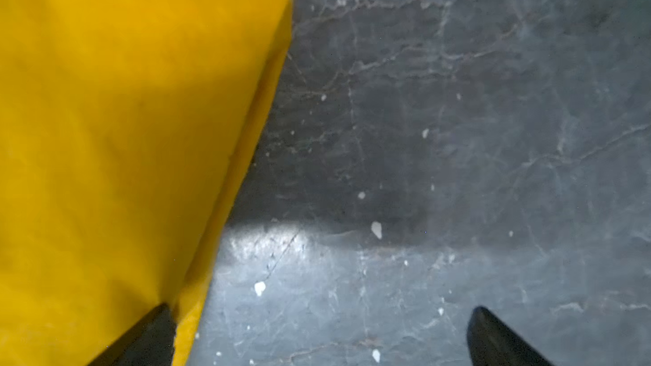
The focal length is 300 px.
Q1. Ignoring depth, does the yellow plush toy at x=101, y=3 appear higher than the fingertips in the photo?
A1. yes

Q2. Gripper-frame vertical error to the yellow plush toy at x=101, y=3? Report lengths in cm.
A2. 8.4 centimeters up

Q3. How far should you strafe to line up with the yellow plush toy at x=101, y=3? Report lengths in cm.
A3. 6.0 centimeters to the left

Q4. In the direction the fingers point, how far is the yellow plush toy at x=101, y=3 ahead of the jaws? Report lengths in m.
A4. 0.023 meters

